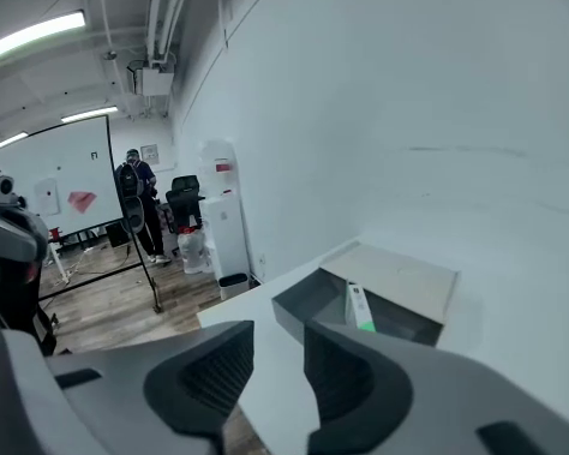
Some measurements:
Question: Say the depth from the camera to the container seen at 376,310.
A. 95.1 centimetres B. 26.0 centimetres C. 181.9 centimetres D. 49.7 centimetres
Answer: B.

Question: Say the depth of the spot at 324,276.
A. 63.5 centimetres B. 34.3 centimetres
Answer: B.

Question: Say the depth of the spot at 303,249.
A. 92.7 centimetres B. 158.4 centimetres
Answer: A.

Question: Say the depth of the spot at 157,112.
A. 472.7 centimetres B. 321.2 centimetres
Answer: B.

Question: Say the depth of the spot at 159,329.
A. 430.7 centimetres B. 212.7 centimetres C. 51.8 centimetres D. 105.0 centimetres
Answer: D.

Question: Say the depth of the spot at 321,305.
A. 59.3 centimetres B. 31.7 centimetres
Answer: B.

